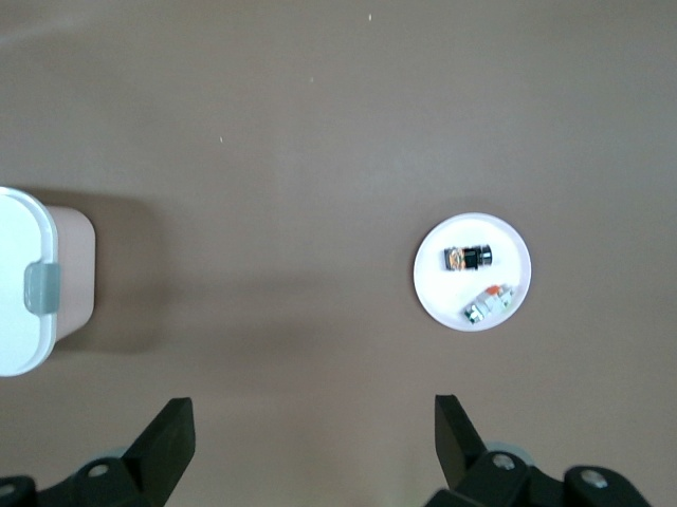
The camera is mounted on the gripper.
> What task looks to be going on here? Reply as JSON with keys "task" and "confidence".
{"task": "possibly handling small parts on a plate near a container", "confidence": "low"}
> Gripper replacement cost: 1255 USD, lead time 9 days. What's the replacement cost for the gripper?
1255 USD
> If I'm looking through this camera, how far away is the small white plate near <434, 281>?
25.6 inches
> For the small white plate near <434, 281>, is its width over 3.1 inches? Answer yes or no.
yes
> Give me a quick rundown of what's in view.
Two black gripper arms reach in from the bottom edge over a plain grey-brown surface. A round white plate on the right holds two small parts, one mostly black and one pale with an orange bit. A white container with a clip-on lid is partly cut off at the left edge.
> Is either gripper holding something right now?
No, both grippers look empty.
